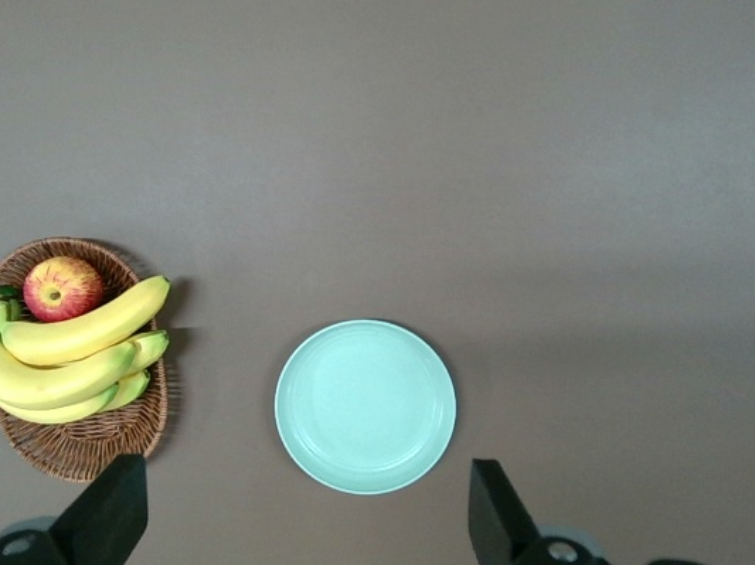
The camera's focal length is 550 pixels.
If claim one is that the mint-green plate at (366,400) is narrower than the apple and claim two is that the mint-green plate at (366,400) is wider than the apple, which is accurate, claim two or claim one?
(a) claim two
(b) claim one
(a)
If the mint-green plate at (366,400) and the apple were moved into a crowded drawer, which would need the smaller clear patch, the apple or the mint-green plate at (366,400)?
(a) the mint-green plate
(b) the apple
(b)
